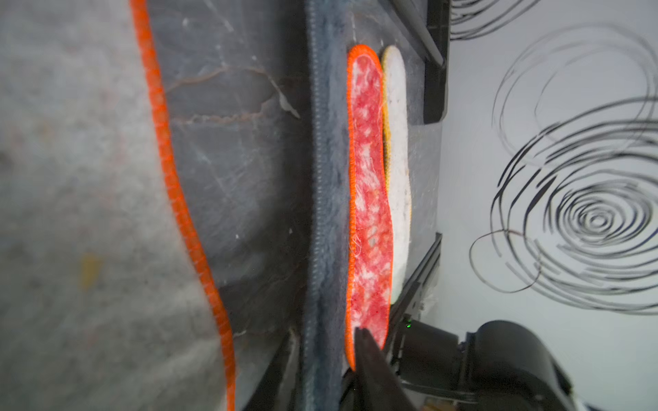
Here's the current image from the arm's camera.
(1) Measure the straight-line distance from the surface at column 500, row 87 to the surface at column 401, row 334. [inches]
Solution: 17.6 inches
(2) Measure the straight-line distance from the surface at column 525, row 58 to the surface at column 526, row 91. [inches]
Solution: 2.0 inches
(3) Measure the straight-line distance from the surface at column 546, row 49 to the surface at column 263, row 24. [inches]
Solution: 20.4 inches
